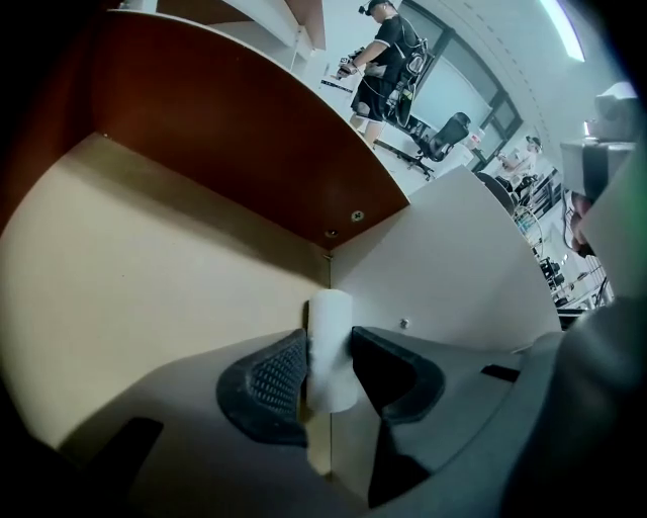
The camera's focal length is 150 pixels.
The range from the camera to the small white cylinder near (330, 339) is 0.106 m.
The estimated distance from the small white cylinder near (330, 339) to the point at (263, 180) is 0.128 m.
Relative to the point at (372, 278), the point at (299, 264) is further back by 0.021 m.
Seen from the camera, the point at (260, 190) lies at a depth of 0.109 m.
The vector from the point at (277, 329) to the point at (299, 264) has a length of 0.061 m.
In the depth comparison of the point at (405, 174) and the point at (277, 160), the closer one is the point at (277, 160).
